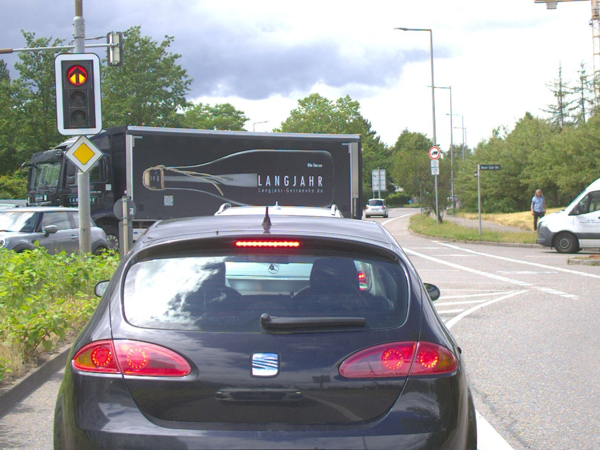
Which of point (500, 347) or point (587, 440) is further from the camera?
point (500, 347)

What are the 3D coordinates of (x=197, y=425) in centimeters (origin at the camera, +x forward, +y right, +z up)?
(469, -37, -73)

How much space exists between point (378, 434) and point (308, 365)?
377 mm

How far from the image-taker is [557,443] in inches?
327

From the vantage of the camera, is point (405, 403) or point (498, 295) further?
point (498, 295)

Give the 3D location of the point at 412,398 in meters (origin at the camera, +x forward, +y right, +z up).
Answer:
(4.91, 0.43, -0.66)

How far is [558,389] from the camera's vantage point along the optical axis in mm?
10831

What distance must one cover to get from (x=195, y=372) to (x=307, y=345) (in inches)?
17.7

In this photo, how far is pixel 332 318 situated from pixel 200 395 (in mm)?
846

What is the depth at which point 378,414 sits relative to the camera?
4883 millimetres

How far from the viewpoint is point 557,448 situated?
26.8 ft

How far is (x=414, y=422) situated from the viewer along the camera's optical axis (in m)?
4.86

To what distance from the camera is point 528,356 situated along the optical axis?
13.1m

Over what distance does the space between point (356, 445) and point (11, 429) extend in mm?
4393

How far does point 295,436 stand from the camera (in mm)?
4770

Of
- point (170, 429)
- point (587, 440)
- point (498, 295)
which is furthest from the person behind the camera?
point (498, 295)

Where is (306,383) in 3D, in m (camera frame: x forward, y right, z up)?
(4.79, 0.02, -0.59)

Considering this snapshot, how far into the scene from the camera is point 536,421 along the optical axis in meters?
9.17

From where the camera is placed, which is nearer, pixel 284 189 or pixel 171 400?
pixel 171 400

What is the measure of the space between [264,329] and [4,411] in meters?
3.88

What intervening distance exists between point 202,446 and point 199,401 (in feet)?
0.55

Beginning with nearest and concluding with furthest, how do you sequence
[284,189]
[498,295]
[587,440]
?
[587,440] < [498,295] < [284,189]

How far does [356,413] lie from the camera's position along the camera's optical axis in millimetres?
4796
